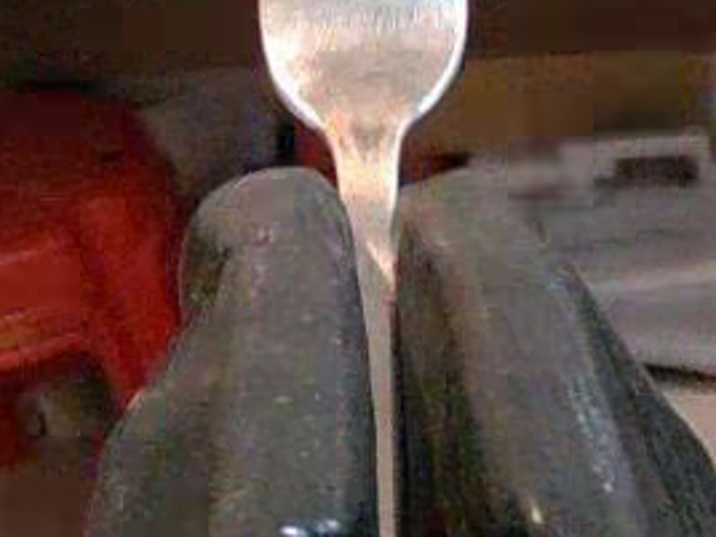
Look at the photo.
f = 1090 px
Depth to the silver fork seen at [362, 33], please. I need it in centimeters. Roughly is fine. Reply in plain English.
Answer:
I'd say 11 centimetres.
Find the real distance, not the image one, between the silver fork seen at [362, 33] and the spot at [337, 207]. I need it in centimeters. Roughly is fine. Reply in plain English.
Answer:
Estimated: 3 centimetres.
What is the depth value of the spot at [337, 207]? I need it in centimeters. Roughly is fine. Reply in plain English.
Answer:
Approximately 9 centimetres.
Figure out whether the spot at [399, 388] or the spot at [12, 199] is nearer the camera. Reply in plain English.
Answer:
The spot at [399, 388].
